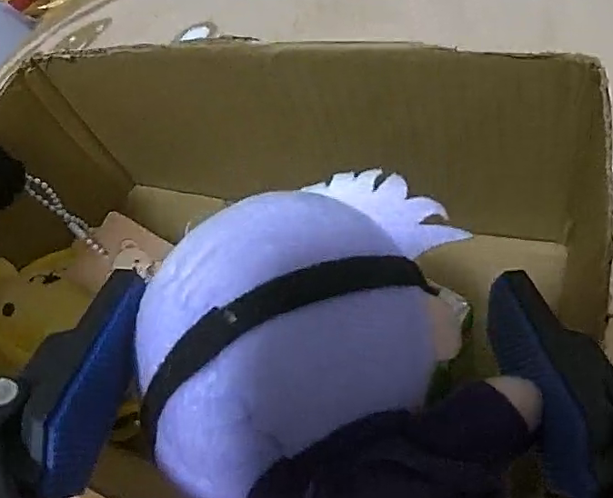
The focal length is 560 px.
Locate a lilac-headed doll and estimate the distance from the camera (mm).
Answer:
(266,363), 84 mm

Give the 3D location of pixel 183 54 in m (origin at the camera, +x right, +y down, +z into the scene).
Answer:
(-0.046, -0.070, 0.195)

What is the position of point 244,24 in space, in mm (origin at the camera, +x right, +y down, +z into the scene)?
(-48, -168, 399)

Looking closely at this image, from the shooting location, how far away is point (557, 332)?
0.091 m

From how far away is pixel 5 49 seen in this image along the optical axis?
116.4 centimetres

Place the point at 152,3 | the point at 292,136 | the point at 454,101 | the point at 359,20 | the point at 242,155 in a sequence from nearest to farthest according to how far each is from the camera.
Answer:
the point at 454,101, the point at 292,136, the point at 242,155, the point at 359,20, the point at 152,3

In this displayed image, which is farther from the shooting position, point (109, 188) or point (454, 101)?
point (109, 188)

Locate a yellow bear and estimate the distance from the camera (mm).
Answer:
[20, 302], 216 mm

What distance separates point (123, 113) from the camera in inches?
9.70

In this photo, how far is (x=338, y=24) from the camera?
0.369 metres

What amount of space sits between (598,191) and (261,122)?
132mm

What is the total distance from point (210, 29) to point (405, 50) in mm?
287

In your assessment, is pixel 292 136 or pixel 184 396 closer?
pixel 184 396

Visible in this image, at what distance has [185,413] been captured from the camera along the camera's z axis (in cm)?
8.8

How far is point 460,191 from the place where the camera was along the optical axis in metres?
0.214

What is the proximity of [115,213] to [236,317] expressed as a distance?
24.2 centimetres

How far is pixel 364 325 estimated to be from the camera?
8.9 cm

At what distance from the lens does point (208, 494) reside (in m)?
0.091

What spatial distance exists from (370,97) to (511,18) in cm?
20.6
